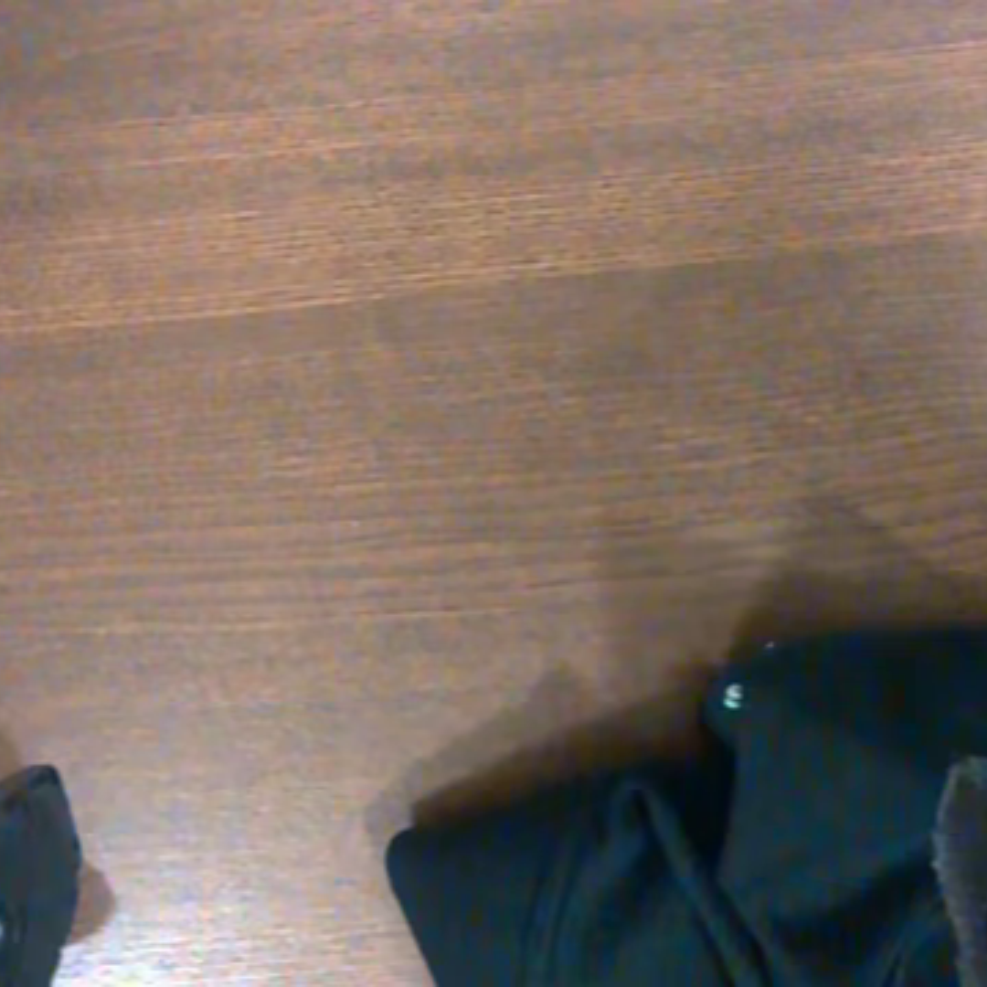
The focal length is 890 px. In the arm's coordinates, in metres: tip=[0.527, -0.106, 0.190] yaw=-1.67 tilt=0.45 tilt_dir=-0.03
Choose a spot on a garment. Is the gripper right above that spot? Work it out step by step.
Garment: pixel (719, 867)
Spot straight below the gripper: (530, 594)
Gap right in the picture ≈ 0.054 m
Gap up in the picture ≈ -0.072 m
Picture right, in the arm's axes = (cos(yaw), sin(yaw)) = (cos(-1.67), sin(-1.67)) = (-0.099, -0.995)
Picture up, in the arm's axes = (-sin(yaw), cos(yaw)) = (0.995, -0.099)
Move = gap right · picture right + gap up · picture up = 0.054 · (-0.099, -0.995) + (-0.072) · (0.995, -0.099) = (-0.077, -0.047) m
Goal = tip + move = (0.527, -0.106) + (-0.077, -0.047) = (0.450, -0.153) m
Distance to move = √((-0.077)² + (-0.047)²) = 0.090 m
Lined up (within 0.02 m)? 0.090 ≥ 0.02, so no
